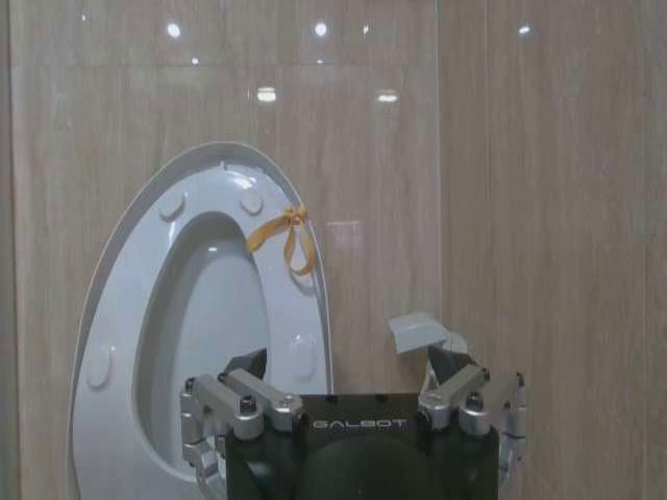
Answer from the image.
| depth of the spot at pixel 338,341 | 823 millimetres. |
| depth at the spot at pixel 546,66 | 436 millimetres. |
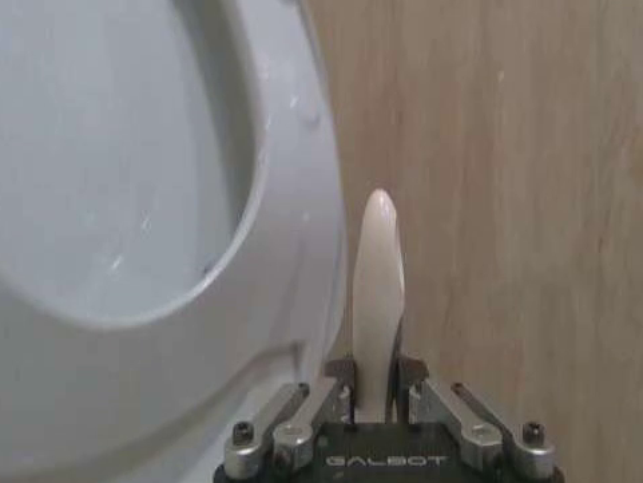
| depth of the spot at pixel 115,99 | 331 millimetres. |
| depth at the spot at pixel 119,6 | 345 millimetres. |
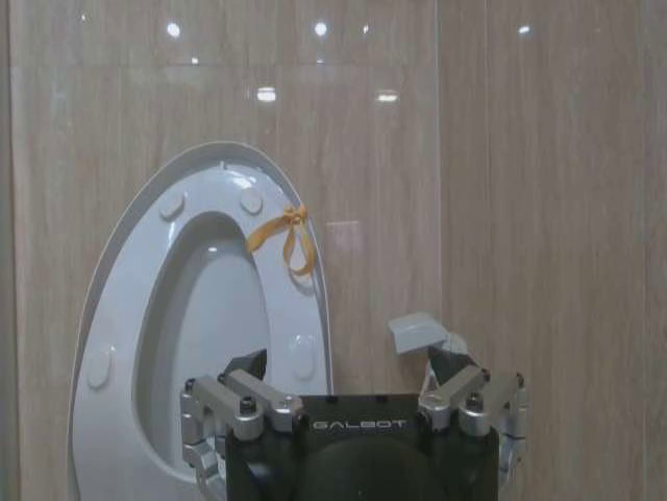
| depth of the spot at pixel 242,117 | 837 millimetres. |
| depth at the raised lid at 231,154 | 613 millimetres. |
